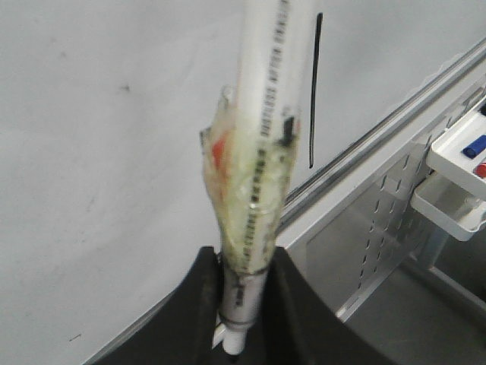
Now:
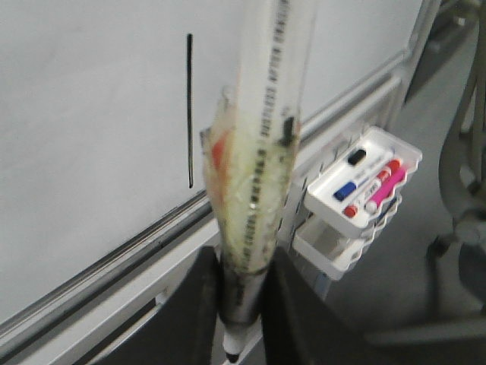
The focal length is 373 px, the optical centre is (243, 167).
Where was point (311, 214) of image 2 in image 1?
[433, 171]
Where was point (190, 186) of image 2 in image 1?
[311, 166]
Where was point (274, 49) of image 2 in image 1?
moved
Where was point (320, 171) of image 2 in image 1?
[447, 126]
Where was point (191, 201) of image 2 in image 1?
[311, 181]
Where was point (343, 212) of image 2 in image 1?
[474, 171]
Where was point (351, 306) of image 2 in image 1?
[471, 255]
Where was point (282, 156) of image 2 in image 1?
moved
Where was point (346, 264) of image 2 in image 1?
[475, 224]
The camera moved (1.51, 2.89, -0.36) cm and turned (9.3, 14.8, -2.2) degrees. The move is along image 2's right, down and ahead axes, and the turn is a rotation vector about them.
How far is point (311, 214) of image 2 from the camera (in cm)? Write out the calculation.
Same point in image 1: (433, 171)
Lens distortion: small
With the camera's turn undone = (433, 171) rotated by (-9.3, -14.8, 2.2) degrees = (324, 234)
Shift in y = 234 − 214 = 20 px
Pixels from centre = 234 − 167 = 67 px
Depth = (focal length × move down − pixels from centre × move ahead) / shift = (373 × 2.89 − 67 × (-0.36)) / 20 = (1077.97 − (-24.12)) / 20 = 1102.09 / 20 = 55.1 cm
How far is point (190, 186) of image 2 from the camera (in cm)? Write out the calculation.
Same point in image 1: (311, 166)
Lens distortion: small
With the camera's turn undone = (311, 166) rotated by (-9.3, -14.8, 2.2) degrees = (213, 228)
Shift in y = 228 − 186 = 42 px
Pixels from centre = 228 − 167 = 61 px
Depth = (focal length × move down − pixels from centre × move ahead) / shift = (373 × 2.89 − 61 × (-0.36)) / 42 = (1077.97 − (-21.96)) / 42 = 1099.93 / 42 = 26.2 cm
